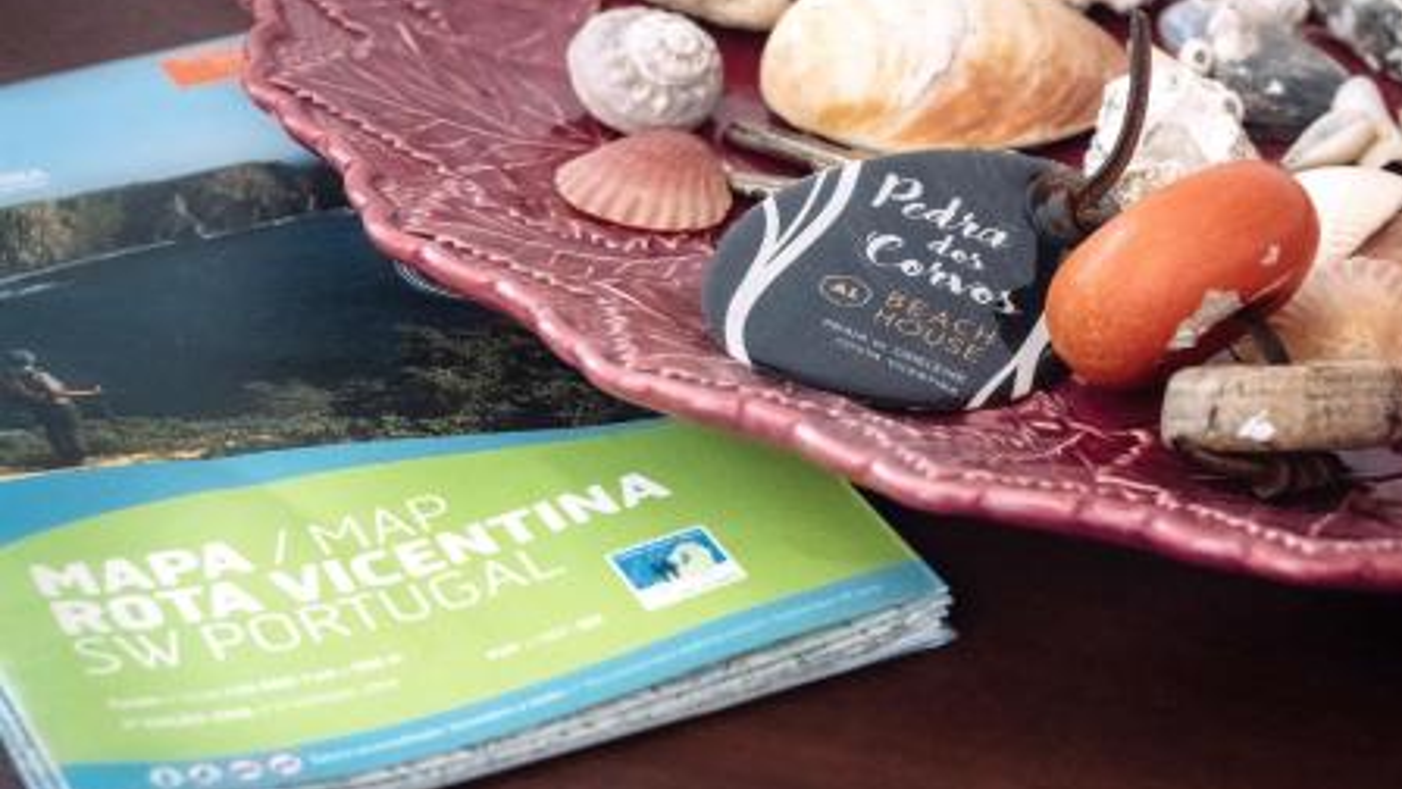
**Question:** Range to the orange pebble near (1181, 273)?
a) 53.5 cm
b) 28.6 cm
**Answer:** a)

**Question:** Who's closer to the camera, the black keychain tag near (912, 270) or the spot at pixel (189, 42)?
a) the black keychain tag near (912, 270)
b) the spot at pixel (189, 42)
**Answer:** a)

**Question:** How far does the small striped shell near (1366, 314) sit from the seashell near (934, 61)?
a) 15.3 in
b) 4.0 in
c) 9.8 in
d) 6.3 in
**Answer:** b)

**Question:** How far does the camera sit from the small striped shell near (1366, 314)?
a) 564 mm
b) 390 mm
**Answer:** a)

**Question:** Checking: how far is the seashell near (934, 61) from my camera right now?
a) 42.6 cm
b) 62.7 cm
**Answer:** b)

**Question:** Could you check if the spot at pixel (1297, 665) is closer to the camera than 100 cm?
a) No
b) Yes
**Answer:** b)

